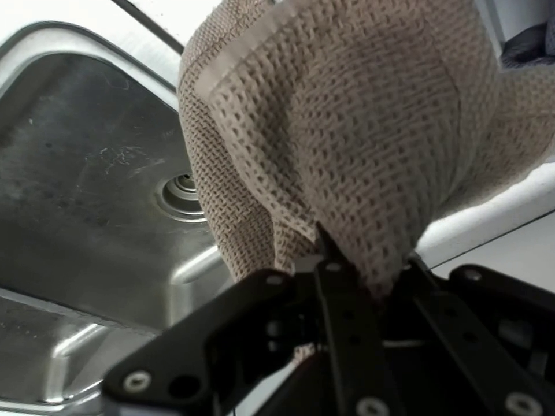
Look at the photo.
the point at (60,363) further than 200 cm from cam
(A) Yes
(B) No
B
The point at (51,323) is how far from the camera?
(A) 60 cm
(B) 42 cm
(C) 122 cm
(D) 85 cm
D
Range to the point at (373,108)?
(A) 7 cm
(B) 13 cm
B
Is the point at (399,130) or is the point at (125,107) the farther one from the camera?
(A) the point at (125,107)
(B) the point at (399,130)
A
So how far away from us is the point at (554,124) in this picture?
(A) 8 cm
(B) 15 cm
B
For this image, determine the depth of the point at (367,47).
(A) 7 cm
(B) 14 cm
B
